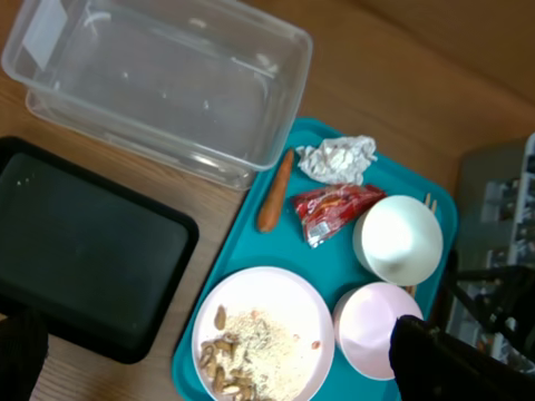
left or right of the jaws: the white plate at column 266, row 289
right
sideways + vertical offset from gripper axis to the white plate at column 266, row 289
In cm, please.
right: 6.2 cm and down: 24.2 cm
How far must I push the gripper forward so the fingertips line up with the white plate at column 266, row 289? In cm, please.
30.8 cm
